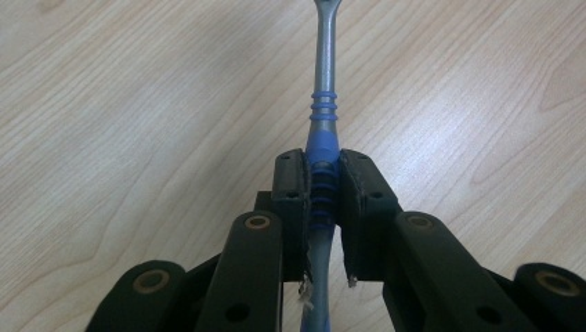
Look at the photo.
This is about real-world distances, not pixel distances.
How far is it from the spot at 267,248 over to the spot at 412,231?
3.3 cm
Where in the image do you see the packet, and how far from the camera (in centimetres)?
no packet in view
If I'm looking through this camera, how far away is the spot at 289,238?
7.8 cm
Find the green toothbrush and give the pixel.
green toothbrush not found
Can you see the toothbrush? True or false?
true
